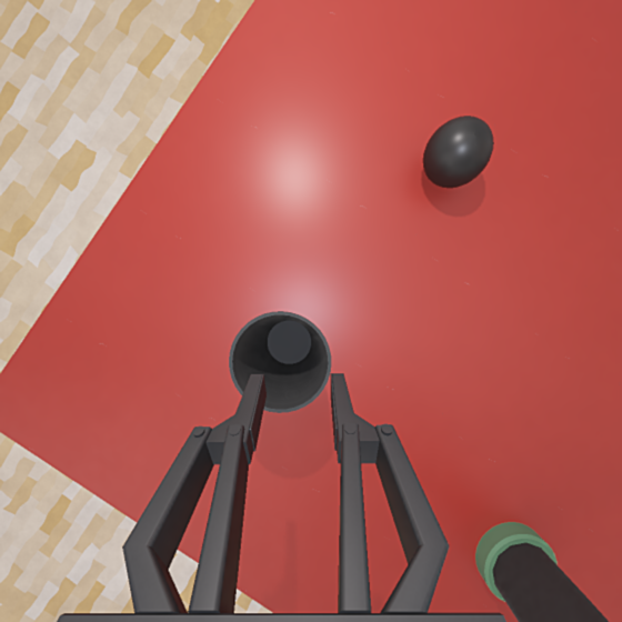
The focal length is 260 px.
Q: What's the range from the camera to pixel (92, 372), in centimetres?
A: 31.7 centimetres
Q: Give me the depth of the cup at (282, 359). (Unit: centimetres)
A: 31.5 centimetres
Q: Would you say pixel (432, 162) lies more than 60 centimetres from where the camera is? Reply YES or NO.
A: NO
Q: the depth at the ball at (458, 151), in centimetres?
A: 25.2 centimetres
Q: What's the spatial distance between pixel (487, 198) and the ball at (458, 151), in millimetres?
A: 96 millimetres
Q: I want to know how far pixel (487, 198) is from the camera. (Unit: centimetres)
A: 31.5 centimetres
